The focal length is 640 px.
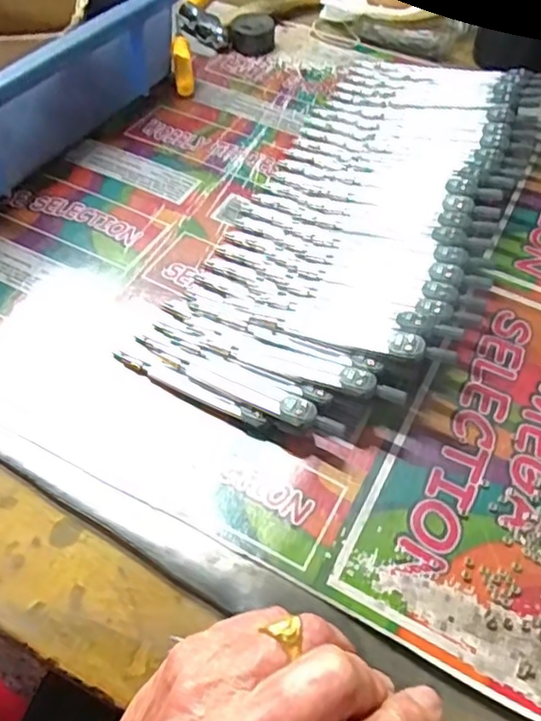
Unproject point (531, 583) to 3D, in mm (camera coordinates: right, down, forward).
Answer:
(115, 99, 282)

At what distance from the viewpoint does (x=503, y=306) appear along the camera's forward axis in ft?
1.26

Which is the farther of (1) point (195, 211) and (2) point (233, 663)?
(1) point (195, 211)

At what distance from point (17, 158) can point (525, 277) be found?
334mm

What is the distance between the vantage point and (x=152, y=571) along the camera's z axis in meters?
0.28

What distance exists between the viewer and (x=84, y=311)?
365 mm

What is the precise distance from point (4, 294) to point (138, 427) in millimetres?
124

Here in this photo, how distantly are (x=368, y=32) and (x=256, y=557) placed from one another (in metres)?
0.49

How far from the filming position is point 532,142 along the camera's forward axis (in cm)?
48.5

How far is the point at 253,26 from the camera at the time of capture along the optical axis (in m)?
0.54

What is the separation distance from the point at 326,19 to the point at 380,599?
1.712ft

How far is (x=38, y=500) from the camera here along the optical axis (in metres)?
0.30

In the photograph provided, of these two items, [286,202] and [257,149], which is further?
[257,149]

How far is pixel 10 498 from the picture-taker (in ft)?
0.97

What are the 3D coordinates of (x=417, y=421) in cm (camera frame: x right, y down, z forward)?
(7.7, 3.2, 33.2)

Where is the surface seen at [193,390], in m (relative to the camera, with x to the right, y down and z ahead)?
(-0.040, 0.016, 0.333)

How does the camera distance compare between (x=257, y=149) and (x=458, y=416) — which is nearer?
(x=458, y=416)

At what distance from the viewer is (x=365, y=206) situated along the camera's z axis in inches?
15.73

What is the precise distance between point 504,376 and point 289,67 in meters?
0.34

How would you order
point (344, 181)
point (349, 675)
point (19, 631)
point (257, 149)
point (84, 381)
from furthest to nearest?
point (257, 149)
point (344, 181)
point (84, 381)
point (19, 631)
point (349, 675)

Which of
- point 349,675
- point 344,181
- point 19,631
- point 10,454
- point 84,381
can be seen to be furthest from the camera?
point 344,181

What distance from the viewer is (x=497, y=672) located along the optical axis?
25.7 centimetres

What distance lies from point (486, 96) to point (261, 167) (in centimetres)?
17.4
